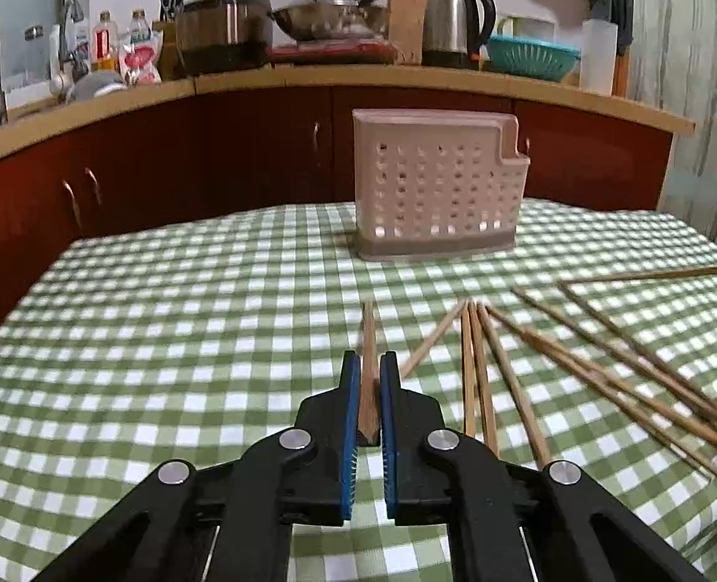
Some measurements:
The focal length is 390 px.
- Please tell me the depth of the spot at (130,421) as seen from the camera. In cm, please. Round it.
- 22 cm.
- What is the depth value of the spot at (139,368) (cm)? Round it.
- Roughly 26 cm from the viewpoint.
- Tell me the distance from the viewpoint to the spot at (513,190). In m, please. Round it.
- Close to 0.38 m.
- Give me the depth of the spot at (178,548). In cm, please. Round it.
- The camera is 5 cm from the spot at (178,548).
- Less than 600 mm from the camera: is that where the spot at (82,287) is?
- yep
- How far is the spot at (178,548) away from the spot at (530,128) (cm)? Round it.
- The distance is about 79 cm.
